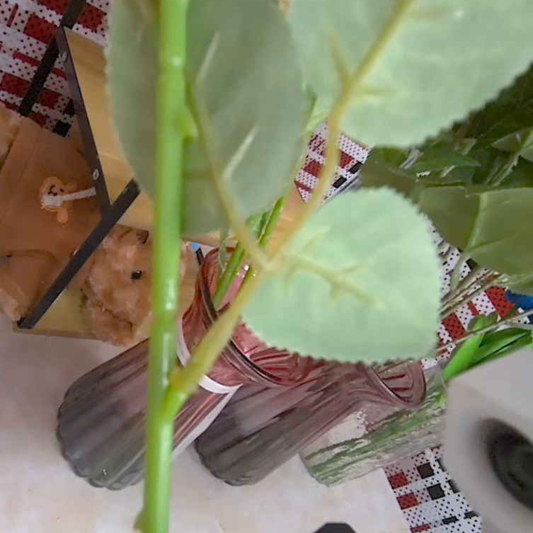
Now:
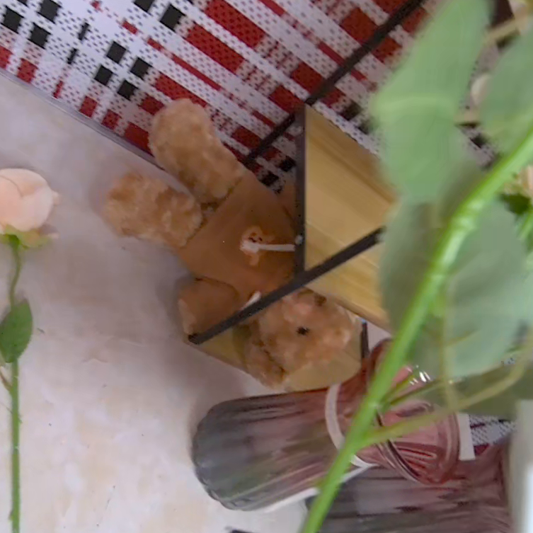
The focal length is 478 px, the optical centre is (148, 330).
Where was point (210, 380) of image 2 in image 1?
[58, 362]
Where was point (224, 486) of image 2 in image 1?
[106, 467]
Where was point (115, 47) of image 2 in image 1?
out of view
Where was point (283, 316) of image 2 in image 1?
[111, 266]
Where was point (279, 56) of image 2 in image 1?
out of view
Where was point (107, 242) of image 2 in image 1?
out of view
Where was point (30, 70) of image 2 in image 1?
out of view
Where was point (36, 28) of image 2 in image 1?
out of view
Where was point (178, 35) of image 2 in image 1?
out of view
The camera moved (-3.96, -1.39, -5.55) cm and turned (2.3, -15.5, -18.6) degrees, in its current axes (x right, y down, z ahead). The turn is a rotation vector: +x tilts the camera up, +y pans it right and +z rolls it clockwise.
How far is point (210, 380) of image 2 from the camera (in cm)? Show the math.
Match in image 1: (58, 362)
Lens distortion: small
Corrected for the turn = (58, 362) rotated by (-2.3, 15.5, 18.6) degrees = (178, 371)
Disparity in x = 178 - 210 = -32 px
Pixels from centre = 178 - 148 = 30 px
Depth = (focal length · move right - pixels from centre · move ahead) / disparity = (478 · (-3.96) - 30 · (-5.55)) / (-32) = (-1892.88 - (-166.5)) / (-32) = -1726.38 / (-32) = 53.9 cm
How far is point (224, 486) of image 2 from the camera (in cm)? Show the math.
Match in image 1: (106, 467)
Lens distortion: small, but non-square pixels can throw off triangulation
Depth ≈ 44.7 cm
